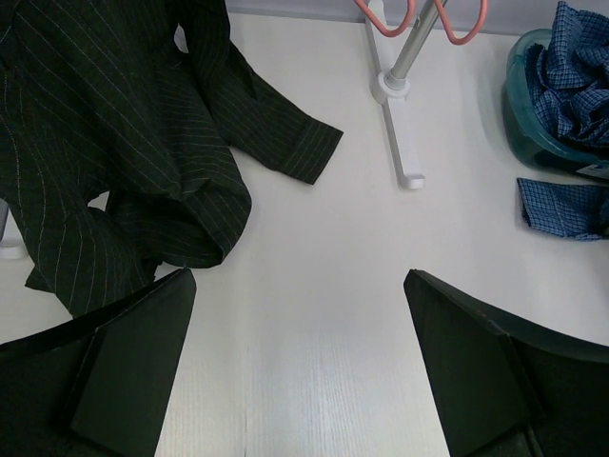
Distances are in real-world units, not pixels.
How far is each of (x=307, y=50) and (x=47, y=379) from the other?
2.128ft

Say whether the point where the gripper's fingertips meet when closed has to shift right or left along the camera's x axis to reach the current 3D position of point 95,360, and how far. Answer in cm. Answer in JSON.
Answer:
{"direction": "left", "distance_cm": 4.4}

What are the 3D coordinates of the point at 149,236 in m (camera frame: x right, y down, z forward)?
(-0.176, 0.005, 0.417)

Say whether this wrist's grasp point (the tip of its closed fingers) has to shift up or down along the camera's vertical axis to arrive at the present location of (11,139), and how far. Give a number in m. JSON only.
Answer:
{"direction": "up", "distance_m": 0.065}

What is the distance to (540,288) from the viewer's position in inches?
20.84

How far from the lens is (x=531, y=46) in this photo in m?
0.58

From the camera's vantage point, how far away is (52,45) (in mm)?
226

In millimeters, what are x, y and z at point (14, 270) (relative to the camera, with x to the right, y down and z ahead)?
(-341, 46, 429)

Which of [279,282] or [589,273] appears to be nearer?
[279,282]

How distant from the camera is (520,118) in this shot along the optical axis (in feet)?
1.79

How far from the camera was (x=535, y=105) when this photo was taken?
0.56 metres

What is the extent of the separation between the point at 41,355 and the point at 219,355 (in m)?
0.39

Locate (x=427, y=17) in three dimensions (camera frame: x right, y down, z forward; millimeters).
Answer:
(155, -273, 468)

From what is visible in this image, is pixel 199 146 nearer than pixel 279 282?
Yes

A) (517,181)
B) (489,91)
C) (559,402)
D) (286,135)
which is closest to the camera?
(559,402)

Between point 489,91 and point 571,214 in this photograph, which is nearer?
point 571,214

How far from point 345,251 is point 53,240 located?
34.9 centimetres

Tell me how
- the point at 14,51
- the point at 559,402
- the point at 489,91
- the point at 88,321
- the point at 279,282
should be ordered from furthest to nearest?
the point at 489,91
the point at 279,282
the point at 14,51
the point at 88,321
the point at 559,402

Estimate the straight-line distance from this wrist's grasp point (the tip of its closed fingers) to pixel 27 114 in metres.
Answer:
0.18

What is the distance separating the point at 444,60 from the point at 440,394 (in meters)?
0.69

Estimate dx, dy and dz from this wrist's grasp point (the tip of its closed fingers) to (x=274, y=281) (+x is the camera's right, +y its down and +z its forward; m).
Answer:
(-0.038, 0.044, 0.325)

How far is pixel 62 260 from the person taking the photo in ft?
0.79

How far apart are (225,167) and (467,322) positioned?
34.9 centimetres

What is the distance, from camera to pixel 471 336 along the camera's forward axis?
95 mm

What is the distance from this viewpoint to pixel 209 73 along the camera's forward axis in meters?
0.50

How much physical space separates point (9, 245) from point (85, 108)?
26.4cm

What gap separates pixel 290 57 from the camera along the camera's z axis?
610 mm
